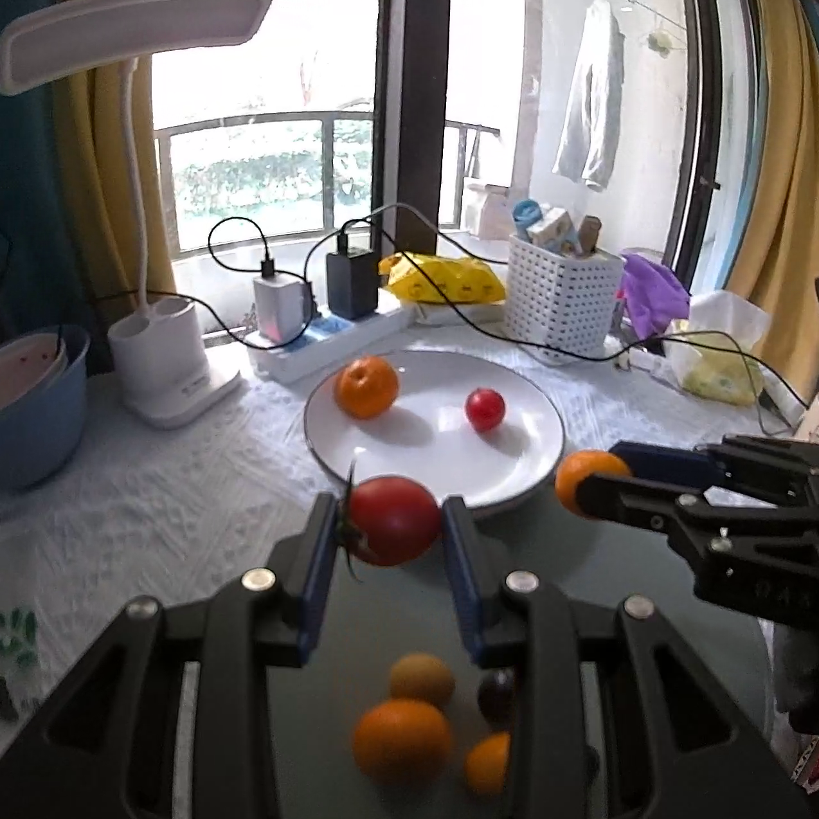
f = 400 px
Estimate the large round orange at pixel [366, 387]'s real width, not how big it looks in the image. Give it in inches. No need to be exact. -> 2 inches
If you stretched a string from the large round orange at pixel [366, 387] straight to the small brownish-yellow fruit at pixel [420, 674], how long would it be (inches)? No need to be exact. -> 8 inches
